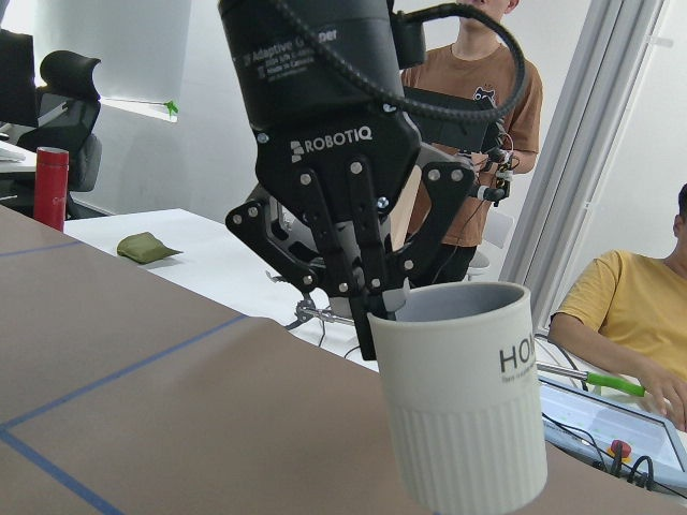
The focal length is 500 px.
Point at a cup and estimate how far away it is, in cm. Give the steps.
Pixel: (456, 359)
Endpoints: (388, 407), (539, 392)
Span in the image = sqrt((539 - 388)^2 + (407 - 392)^2) = 152 px
True span ≈ 7.2 cm
Distance = focal length * true span / span in the image = 500 * 7.2 / 152 = 23.7 cm
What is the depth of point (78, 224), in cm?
136.2
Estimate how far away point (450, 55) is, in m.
1.687
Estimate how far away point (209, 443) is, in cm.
52.3
